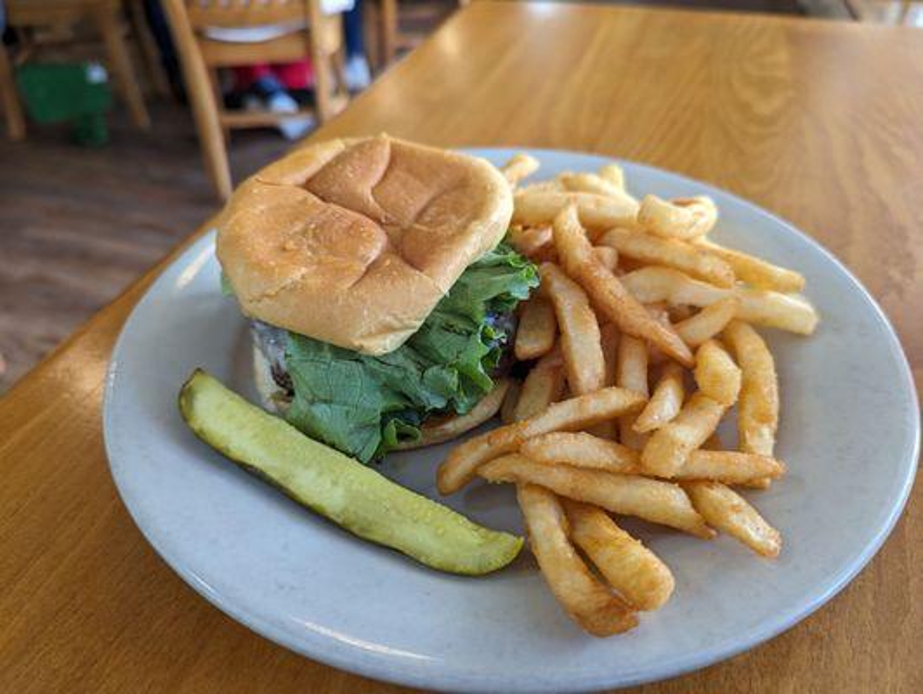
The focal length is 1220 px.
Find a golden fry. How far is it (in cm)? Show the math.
Pixel: (604, 491)
Opposite edges: (483, 465), (713, 533)
Size in pixels = √((713 − 483)² + (533 − 465)²) = 240 px
Real size ≈ 7.6 cm
Distance from the camera = focal length × real size ÷ size in pixels = 1220 × 7.6 ÷ 240 = 38.6 cm
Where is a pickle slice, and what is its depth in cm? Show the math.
Pixel: (339, 484)
Opposite edges: (179, 398), (498, 568)
Size in pixels = √((498 − 179)² + (568 − 398)²) = 361 px
Real size ≈ 11.7 cm
Distance from the camera = focal length × real size ÷ size in pixels = 1220 × 11.7 ÷ 361 = 39.5 cm
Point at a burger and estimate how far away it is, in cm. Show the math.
Pixel: (373, 288)
Opposite edges: (356, 139), (394, 448)
Size in pixels = √((394 − 356)² + (448 − 139)²) = 311 px
Real size ≈ 11.3 cm
Distance from the camera = focal length × real size ÷ size in pixels = 1220 × 11.3 ÷ 311 = 44.3 cm
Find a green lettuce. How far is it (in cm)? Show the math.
Pixel: (412, 368)
Opposite edges: (302, 431), (536, 283)
Size in pixels = √((536 − 302)² + (431 − 283)²) = 277 px
Real size ≈ 10.0 cm
Distance from the camera = focal length × real size ÷ size in pixels = 1220 × 10.0 ÷ 277 = 44.0 cm
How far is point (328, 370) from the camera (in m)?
0.435
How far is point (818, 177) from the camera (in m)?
0.586
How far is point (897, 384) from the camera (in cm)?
42.7
